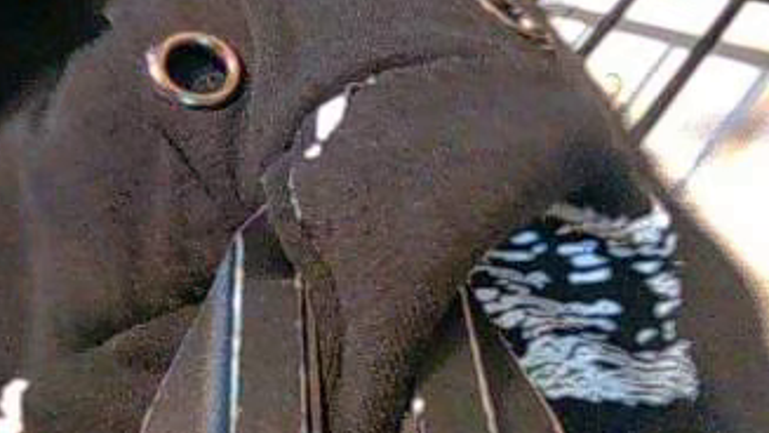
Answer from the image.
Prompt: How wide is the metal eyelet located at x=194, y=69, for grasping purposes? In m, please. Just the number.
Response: 0.012

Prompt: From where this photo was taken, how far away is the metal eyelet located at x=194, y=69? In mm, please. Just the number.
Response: 123

